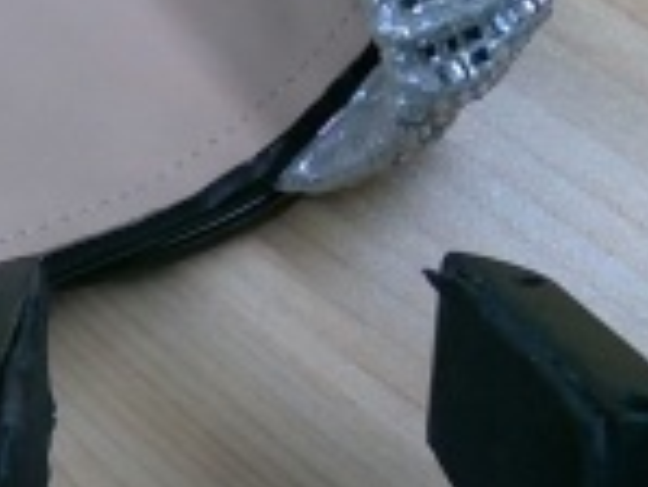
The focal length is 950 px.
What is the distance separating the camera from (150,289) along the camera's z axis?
0.486 ft

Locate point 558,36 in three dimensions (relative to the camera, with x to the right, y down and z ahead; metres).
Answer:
(0.038, -0.035, 0.168)

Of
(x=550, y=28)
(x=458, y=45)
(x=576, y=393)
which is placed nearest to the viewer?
(x=576, y=393)

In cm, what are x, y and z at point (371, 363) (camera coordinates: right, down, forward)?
(0.7, 1.9, 15.0)

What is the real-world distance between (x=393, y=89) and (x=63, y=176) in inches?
1.80

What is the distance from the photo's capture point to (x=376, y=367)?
0.493ft

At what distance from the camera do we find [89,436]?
14.1cm

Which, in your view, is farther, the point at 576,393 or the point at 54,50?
the point at 54,50

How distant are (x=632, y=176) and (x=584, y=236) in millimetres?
13

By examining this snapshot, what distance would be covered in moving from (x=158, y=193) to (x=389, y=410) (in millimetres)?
49

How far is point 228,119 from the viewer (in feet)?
0.46

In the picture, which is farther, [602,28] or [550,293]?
[602,28]

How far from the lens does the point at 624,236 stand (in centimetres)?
16.1

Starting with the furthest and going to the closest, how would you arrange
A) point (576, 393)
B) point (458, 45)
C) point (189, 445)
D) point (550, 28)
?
point (550, 28)
point (189, 445)
point (458, 45)
point (576, 393)

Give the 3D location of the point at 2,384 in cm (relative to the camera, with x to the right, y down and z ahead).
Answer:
(-2.6, 1.1, 7.3)

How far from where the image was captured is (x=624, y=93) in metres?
0.17

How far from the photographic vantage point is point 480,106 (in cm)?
16.3

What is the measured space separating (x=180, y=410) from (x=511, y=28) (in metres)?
0.07

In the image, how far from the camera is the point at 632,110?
6.54 inches

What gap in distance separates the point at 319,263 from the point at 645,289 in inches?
2.02

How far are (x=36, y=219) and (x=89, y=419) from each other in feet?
0.12

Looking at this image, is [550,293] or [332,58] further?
[332,58]

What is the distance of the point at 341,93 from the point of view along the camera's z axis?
14.3 cm
